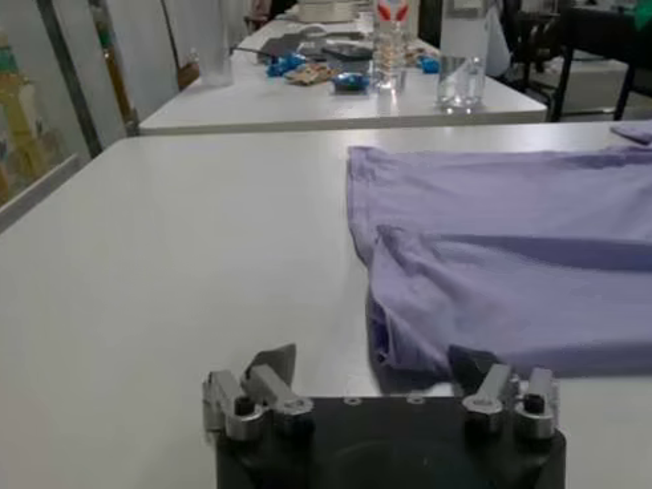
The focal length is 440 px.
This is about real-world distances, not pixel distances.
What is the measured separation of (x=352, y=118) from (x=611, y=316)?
450 millimetres

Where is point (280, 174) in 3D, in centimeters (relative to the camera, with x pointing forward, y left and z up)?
(45.2, 4.6, 7.1)

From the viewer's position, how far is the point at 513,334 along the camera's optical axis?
10.09 inches

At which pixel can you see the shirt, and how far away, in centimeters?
[562,267], 28.9 centimeters

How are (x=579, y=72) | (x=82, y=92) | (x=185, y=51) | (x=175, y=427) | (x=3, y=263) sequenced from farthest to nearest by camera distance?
1. (x=579, y=72)
2. (x=185, y=51)
3. (x=82, y=92)
4. (x=3, y=263)
5. (x=175, y=427)

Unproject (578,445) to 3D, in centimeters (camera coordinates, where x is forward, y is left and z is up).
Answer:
(18.3, -11.1, -8.8)

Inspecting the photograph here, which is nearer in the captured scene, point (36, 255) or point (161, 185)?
point (36, 255)

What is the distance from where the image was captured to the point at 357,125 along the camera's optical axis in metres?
0.62

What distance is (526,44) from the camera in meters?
3.07

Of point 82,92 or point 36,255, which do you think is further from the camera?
point 82,92

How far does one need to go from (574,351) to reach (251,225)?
25.2 centimetres

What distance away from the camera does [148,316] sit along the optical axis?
0.904 ft

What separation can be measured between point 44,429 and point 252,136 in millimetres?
415

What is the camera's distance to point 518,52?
312.8cm

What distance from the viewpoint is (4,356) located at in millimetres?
254

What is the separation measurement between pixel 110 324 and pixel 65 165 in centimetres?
50.8

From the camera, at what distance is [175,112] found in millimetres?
681

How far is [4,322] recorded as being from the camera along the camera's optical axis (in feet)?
0.92
